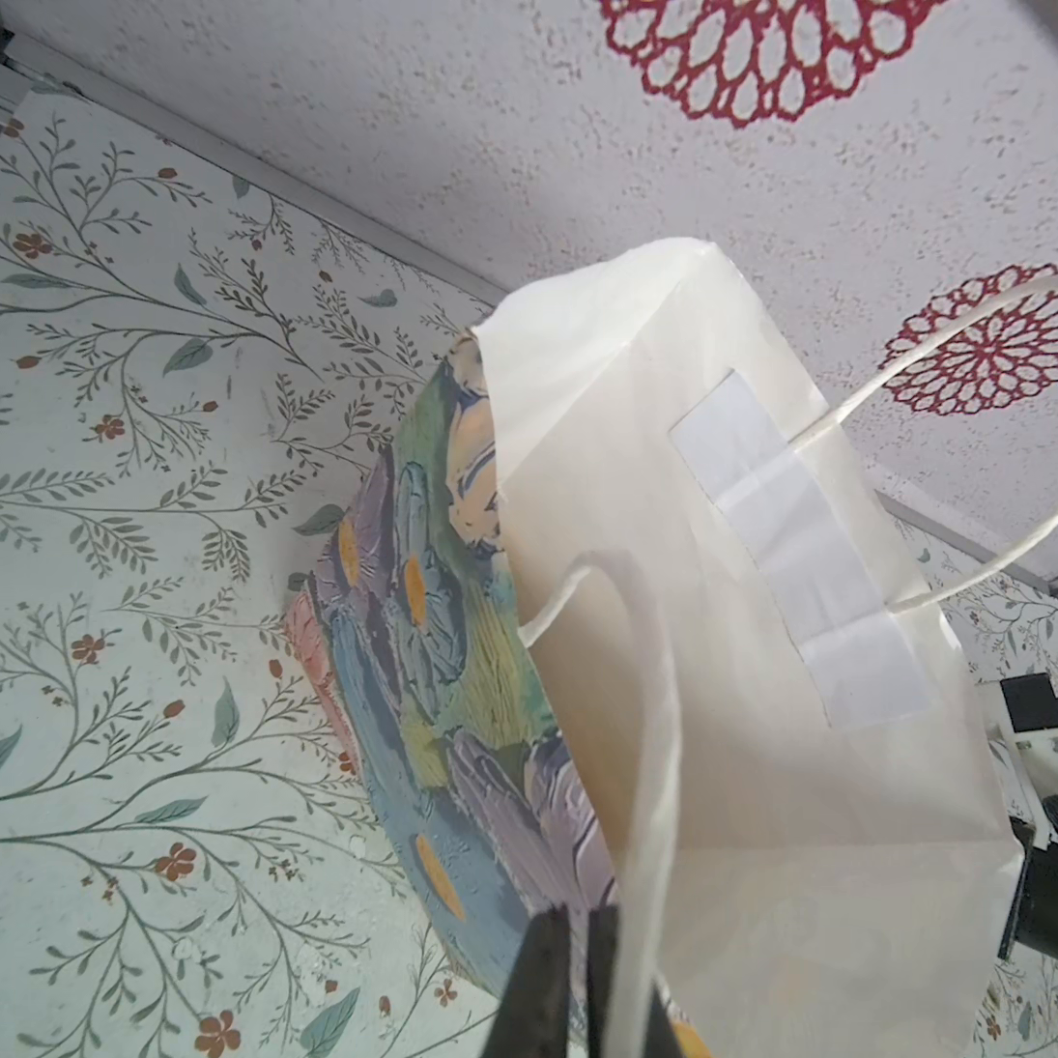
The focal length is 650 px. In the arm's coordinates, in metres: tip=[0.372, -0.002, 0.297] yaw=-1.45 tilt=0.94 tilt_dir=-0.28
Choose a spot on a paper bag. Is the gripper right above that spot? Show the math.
Paper bag: at (760, 703)
Going straight down, the gripper lands at: (578, 947)
Gap right in the image ≈ 0.133 m
Gap up in the image ≈ 0.061 m
Image right, in the arm's axes = (cos(yaw), sin(yaw)) = (cos(-1.45), sin(-1.45)) = (0.121, -0.993)
Image up, in the arm's axes = (-sin(yaw), cos(yaw)) = (0.993, 0.121)
Move = gap right · image right + gap up · image up = 0.133 · (0.121, -0.993) + 0.061 · (0.993, 0.121) = (0.077, -0.125) m
Goal = tip + move = (0.372, -0.002) + (0.077, -0.125) = (0.449, -0.127) m
Distance to move = √(0.077² + (-0.125)²) = 0.147 m
Lined up (within 0.02 m)? 0.147 ≥ 0.02, so no
